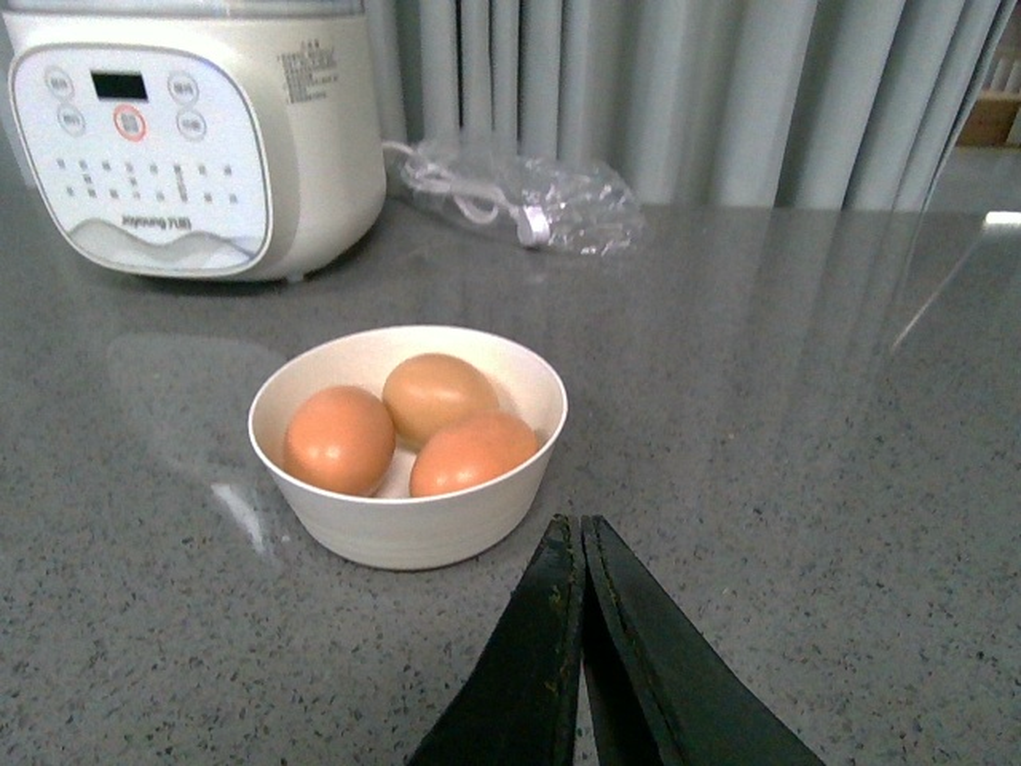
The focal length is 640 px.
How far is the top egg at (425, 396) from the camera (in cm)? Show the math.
True span ≈ 4.1 cm
Edge pixels: (391, 413), (479, 370)
Span in pixels = sqrt((479 - 391)^2 + (413 - 370)^2) = 98 px
Distance from the camera = focal length * true span / span in pixels = 640 * 4.1 / 98 = 26.8 cm
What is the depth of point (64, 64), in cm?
34.8
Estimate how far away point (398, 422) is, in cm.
26.3
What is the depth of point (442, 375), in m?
0.26
